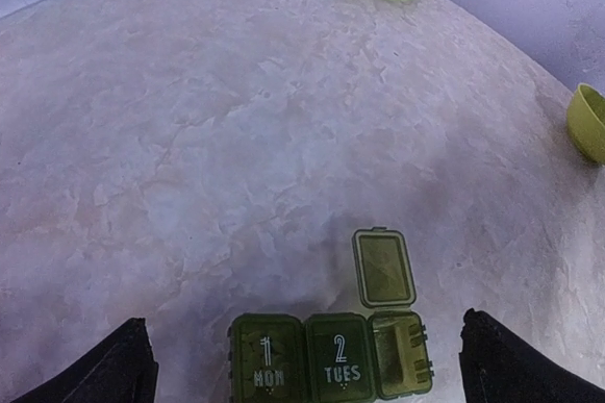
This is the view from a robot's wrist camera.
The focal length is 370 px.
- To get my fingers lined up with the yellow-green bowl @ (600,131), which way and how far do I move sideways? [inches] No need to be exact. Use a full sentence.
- The horizontal offset in the image from the tool tip to the yellow-green bowl @ (600,131) is 13 in to the right.
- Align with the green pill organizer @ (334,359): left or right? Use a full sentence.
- To reach the green pill organizer @ (334,359), the hand has to go right.
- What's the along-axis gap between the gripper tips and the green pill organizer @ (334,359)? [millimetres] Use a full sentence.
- The fingertips would draw level with the green pill organizer @ (334,359) after a forward move of 20 mm.
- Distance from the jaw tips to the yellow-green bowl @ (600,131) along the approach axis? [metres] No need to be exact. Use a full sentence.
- Looking down the gripper's axis, the fingertips are behind the yellow-green bowl @ (600,131) by 0.22 m.
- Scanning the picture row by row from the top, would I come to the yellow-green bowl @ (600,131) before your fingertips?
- Yes.
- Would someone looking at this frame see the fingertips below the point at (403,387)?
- No.
